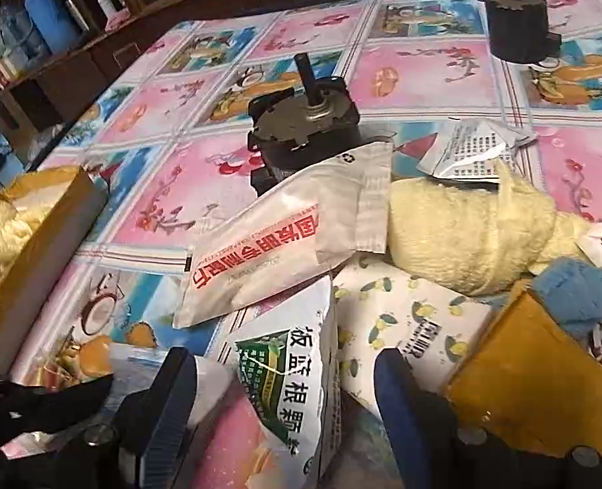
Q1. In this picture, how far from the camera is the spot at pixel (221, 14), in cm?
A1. 123.2 cm.

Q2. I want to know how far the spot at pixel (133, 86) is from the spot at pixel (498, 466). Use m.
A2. 0.593 m.

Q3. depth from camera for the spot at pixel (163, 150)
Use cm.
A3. 36.6 cm.

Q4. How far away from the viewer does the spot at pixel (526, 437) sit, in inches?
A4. 3.9 in.

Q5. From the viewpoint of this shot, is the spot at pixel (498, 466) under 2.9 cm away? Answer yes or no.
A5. No.

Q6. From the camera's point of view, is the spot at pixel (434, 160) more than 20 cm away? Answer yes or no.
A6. Yes.

